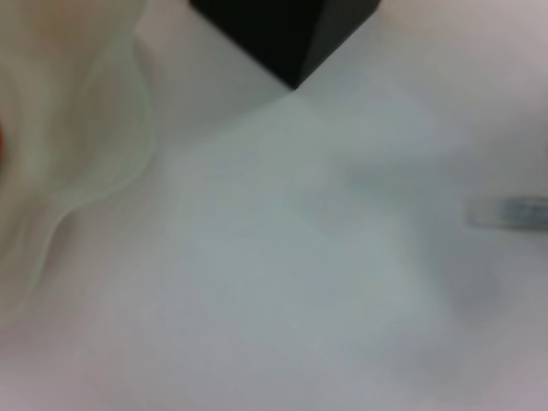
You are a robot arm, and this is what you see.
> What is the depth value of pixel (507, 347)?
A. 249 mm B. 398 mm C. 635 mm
A
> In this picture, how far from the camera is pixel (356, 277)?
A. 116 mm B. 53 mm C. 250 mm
C
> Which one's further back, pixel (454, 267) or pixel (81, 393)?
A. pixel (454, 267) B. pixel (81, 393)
A
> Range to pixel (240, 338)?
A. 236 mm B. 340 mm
A
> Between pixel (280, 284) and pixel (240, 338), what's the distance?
29 mm
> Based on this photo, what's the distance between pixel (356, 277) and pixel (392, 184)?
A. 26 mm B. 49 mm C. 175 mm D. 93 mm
B
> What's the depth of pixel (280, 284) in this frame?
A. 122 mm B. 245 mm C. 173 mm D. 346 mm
B
